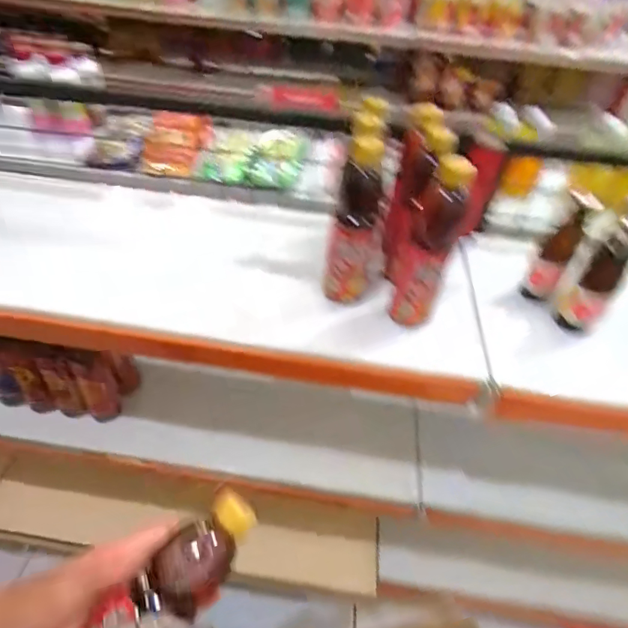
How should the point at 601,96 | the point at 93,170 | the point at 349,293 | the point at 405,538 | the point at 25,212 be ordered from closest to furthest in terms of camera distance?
the point at 349,293, the point at 25,212, the point at 93,170, the point at 405,538, the point at 601,96

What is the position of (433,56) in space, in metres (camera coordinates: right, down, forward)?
(0.425, -0.922, 1.704)

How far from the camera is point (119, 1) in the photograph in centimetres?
163.8

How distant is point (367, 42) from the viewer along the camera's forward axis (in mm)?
1698

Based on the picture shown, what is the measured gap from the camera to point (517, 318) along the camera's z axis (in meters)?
0.587

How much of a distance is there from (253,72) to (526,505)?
202.3 cm

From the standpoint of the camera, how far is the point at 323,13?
1.589 metres

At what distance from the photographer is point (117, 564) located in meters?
0.307

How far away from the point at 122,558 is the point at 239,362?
0.785 ft

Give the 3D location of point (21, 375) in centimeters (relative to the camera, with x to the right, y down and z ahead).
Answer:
(-46.4, 9.8, 69.4)

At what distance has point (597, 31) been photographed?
1.704 m

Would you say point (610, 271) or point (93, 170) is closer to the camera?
point (610, 271)

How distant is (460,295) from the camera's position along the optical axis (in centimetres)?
58.5

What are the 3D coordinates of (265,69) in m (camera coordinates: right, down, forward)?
(-0.220, -1.073, 2.043)

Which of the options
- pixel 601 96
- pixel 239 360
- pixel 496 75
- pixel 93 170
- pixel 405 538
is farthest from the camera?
pixel 601 96

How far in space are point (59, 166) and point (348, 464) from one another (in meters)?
0.702

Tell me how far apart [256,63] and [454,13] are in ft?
2.675

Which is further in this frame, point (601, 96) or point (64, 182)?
point (601, 96)

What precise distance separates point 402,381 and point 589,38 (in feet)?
5.998

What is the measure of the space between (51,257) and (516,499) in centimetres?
84.6

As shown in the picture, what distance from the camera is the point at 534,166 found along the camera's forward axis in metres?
0.705

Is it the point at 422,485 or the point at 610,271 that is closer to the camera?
the point at 610,271

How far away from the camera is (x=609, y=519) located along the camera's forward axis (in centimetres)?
72.3
